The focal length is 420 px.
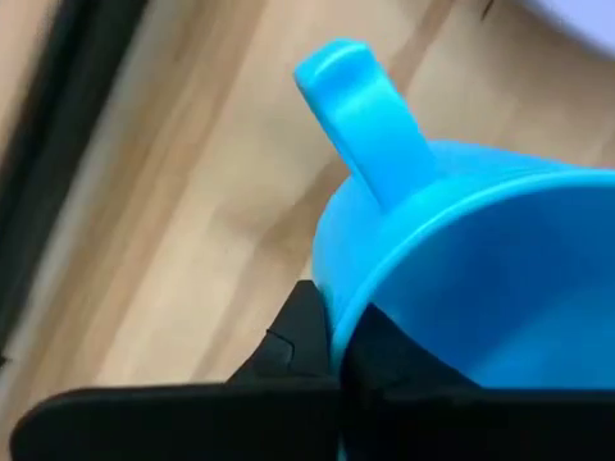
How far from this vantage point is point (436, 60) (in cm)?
15.9

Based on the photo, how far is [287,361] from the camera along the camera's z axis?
6.5 centimetres

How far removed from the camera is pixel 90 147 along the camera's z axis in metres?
0.153

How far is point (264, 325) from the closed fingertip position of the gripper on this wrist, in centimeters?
7.8

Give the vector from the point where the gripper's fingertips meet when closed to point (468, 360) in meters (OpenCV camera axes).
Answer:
(0.043, 0.021, 0.022)

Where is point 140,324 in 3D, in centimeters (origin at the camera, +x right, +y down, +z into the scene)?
(-7.1, 4.0, 17.4)

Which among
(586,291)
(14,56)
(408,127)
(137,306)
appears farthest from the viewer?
(137,306)

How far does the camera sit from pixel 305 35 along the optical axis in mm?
152

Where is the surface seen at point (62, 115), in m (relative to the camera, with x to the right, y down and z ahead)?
(-0.085, -0.040, 0.141)

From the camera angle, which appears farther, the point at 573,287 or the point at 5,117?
the point at 5,117

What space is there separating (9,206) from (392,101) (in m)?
0.142

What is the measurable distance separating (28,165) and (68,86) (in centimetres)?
3.2

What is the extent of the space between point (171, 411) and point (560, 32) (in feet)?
0.627

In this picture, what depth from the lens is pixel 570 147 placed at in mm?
174

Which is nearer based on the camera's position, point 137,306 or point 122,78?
point 122,78

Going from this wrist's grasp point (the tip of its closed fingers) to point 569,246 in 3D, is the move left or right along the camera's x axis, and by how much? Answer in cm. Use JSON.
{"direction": "right", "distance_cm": 6.4}

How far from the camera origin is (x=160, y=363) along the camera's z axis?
17.9 centimetres

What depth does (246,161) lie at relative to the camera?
161mm

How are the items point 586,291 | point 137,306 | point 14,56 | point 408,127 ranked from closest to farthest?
point 408,127 → point 586,291 → point 14,56 → point 137,306

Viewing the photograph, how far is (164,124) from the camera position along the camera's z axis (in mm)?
154

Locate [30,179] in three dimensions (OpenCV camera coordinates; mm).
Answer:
(-99, -18, 145)

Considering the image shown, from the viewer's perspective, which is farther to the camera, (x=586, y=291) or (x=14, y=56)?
(x=14, y=56)

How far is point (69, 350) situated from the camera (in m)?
0.173

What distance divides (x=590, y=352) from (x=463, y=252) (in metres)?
0.043

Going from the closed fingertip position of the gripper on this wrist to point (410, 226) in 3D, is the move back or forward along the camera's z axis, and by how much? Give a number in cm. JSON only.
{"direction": "back", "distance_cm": 3.7}

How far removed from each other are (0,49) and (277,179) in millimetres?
106

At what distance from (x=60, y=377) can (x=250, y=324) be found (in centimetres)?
8.6
